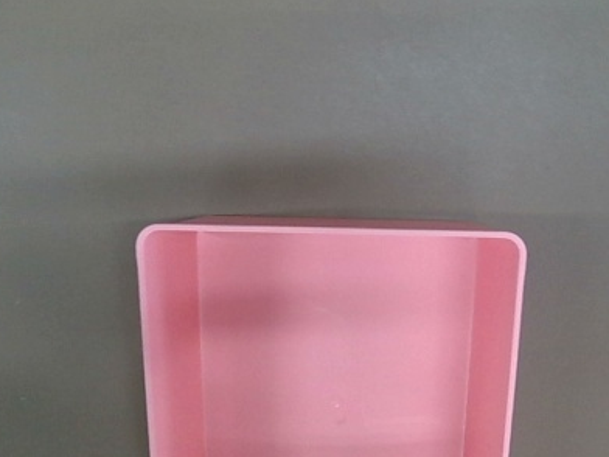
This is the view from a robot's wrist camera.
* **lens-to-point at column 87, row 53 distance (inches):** 18
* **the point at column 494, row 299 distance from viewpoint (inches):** 16
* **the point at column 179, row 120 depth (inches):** 18
